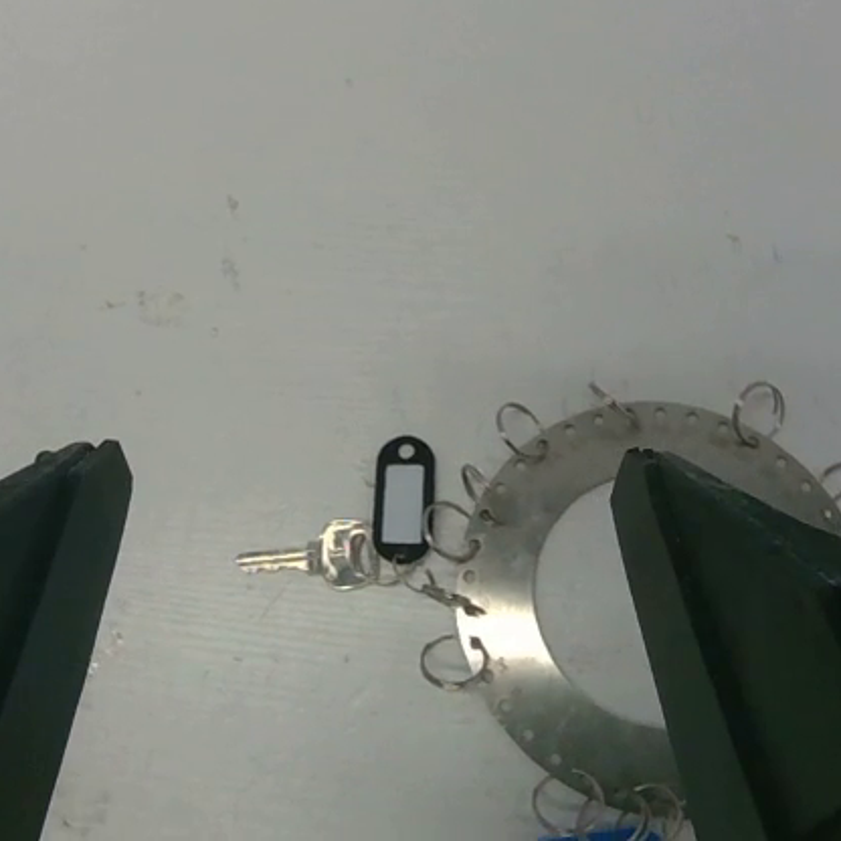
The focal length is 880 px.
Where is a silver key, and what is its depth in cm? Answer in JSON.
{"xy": [330, 558], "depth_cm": 32.7}
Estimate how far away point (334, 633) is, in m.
0.32
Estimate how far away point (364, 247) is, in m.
0.37
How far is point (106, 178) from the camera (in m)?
0.40
